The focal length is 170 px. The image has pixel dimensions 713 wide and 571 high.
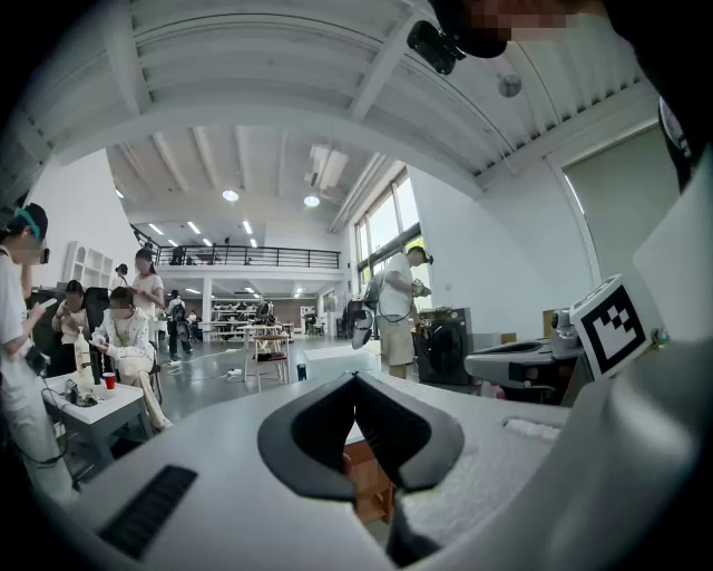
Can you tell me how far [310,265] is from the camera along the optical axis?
612.3 cm

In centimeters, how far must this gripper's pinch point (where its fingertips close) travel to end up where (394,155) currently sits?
185.8

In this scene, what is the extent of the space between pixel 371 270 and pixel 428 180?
9.643 ft

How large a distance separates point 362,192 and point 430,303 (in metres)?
3.822

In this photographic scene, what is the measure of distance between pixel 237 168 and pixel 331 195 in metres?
3.346

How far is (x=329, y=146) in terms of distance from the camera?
3604mm

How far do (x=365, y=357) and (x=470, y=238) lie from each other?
106.53 inches

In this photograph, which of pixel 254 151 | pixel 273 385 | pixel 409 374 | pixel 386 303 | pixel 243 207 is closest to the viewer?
pixel 386 303

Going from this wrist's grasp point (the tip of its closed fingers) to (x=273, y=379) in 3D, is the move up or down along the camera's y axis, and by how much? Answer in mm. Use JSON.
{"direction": "down", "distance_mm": 1173}

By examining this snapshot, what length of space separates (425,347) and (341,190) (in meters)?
5.524

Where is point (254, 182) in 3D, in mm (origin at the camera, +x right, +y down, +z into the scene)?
(-3581, -3712, 4898)

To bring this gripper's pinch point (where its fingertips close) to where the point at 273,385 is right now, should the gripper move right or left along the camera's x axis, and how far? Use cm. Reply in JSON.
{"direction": "left", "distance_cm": 102.5}

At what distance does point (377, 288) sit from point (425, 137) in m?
1.676

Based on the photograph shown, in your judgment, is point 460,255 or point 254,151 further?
point 254,151

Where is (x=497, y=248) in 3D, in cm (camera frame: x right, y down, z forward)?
(178.4, -49.7, 175.3)

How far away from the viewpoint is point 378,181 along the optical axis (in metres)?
4.056

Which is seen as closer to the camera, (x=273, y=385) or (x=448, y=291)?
(x=273, y=385)

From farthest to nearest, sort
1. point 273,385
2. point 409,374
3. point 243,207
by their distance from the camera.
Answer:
1. point 243,207
2. point 409,374
3. point 273,385

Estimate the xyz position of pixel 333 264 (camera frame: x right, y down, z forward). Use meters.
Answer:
(-0.867, -0.868, 6.452)

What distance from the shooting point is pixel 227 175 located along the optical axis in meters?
4.355

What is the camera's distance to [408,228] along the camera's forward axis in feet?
11.514

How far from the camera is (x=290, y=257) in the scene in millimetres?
5838

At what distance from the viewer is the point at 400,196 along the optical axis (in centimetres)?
383.9

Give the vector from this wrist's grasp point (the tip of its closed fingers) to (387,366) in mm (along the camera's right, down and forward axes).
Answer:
(485, 1207, 2430)

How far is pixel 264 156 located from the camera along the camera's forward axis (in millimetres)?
4060

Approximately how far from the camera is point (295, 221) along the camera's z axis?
6.104m

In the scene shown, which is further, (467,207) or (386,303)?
(467,207)
